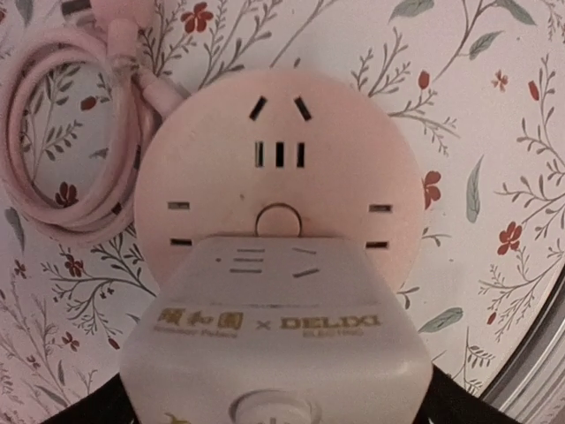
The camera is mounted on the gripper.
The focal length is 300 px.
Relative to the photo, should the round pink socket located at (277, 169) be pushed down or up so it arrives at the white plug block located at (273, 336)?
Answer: Down
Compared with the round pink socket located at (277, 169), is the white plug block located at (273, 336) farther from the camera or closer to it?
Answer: Closer
